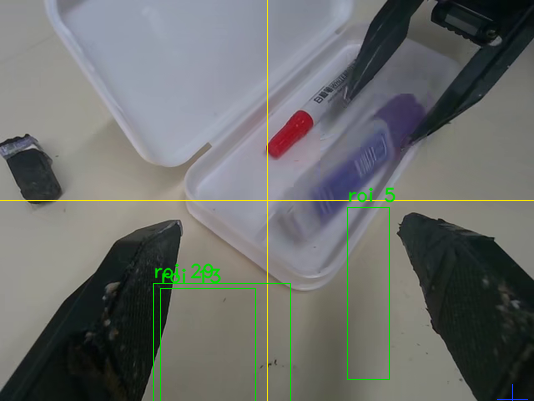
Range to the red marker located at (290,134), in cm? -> 19 centimeters.
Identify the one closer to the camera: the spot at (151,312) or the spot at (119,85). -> The spot at (151,312).
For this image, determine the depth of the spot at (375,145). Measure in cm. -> 18 centimeters.
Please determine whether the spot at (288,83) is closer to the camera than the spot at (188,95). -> No.
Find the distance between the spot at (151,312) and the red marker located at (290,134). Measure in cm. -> 14 centimeters.
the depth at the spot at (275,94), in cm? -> 21 centimeters.
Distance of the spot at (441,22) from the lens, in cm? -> 19 centimeters.
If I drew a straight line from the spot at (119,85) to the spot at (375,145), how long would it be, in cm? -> 13 centimeters.
